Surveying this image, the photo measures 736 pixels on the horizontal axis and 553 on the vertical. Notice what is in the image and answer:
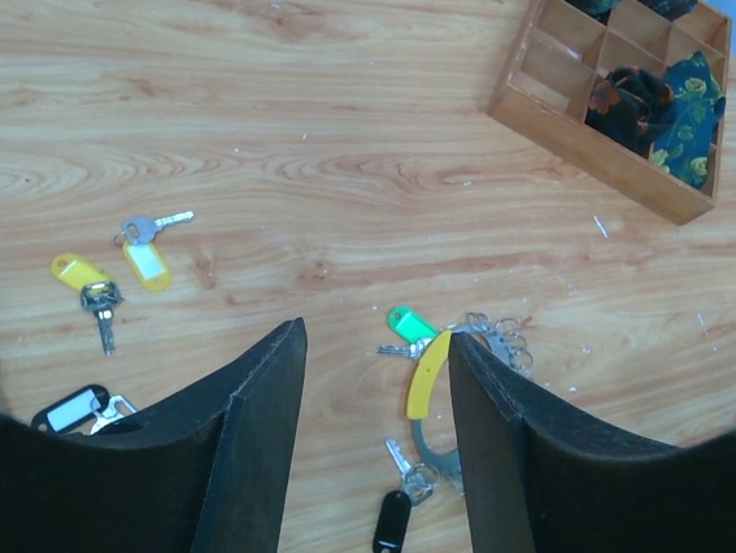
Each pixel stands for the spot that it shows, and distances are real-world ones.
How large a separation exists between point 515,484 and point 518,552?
0.010 meters

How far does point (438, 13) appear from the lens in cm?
58.9

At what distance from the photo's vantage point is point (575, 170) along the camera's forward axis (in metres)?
0.555

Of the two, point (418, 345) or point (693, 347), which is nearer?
point (418, 345)

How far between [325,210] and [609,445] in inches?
15.65

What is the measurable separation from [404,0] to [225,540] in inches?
24.51

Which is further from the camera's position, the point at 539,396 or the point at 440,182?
the point at 440,182

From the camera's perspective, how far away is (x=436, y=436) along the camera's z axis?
40.1cm

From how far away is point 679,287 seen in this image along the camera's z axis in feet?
1.752

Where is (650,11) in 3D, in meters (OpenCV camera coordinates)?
(0.358, -0.336, 0.629)

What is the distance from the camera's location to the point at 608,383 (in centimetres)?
46.4

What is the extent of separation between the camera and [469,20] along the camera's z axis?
0.600 m

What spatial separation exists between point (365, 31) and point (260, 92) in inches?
5.92

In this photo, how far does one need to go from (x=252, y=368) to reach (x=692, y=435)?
0.506m

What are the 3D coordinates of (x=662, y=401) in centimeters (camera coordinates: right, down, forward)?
(28.0, 11.9, 47.3)

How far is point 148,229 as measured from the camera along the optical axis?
0.396m

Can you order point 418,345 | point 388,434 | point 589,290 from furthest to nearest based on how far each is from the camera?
point 589,290 > point 418,345 > point 388,434

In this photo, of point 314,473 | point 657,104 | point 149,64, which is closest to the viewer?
point 314,473

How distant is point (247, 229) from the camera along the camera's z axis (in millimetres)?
423

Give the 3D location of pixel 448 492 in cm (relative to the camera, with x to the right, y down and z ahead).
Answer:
(6.2, 16.6, 38.7)

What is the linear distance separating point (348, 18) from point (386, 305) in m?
0.326

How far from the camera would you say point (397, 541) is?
360 millimetres

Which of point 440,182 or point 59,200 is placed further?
point 440,182
